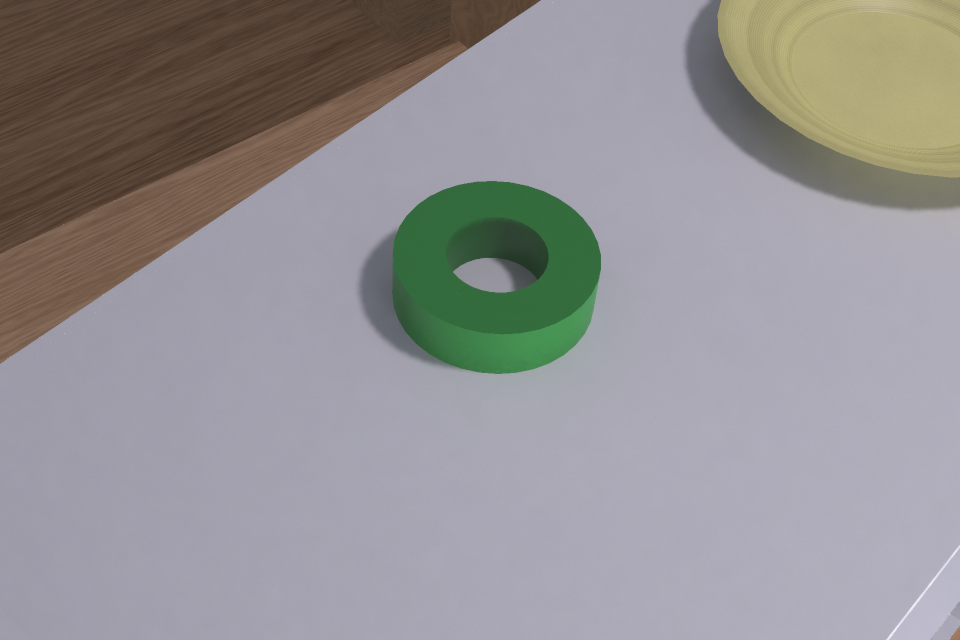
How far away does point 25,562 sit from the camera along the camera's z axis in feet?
1.243

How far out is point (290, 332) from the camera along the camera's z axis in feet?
1.430

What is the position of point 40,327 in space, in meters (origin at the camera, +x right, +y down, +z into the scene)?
(-0.309, 0.005, 0.989)

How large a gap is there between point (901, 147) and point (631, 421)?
0.161m

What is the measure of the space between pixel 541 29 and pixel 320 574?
0.819 feet

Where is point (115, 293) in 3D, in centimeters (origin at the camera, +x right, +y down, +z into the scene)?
(-11.5, -0.8, 44.2)

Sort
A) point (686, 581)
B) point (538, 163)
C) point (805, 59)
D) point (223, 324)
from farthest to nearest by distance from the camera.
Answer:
point (805, 59) → point (538, 163) → point (223, 324) → point (686, 581)

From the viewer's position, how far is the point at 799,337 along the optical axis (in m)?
0.446

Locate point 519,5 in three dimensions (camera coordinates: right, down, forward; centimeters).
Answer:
(3.2, -25.2, 112.4)

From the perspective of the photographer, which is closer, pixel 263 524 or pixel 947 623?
pixel 263 524

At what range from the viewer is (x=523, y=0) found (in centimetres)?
111.6

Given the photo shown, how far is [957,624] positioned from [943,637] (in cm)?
1.4

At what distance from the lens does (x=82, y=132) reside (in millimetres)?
2396

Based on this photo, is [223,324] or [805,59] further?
[805,59]

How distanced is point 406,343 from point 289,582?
90mm

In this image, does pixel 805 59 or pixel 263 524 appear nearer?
pixel 263 524

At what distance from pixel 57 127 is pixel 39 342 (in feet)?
6.843

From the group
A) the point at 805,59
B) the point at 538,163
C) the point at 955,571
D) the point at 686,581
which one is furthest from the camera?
the point at 955,571

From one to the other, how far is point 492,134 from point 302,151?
25.21 inches

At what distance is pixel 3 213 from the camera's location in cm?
226.4

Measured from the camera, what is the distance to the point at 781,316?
0.452m

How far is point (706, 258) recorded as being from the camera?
0.467m

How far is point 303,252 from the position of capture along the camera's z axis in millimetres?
458
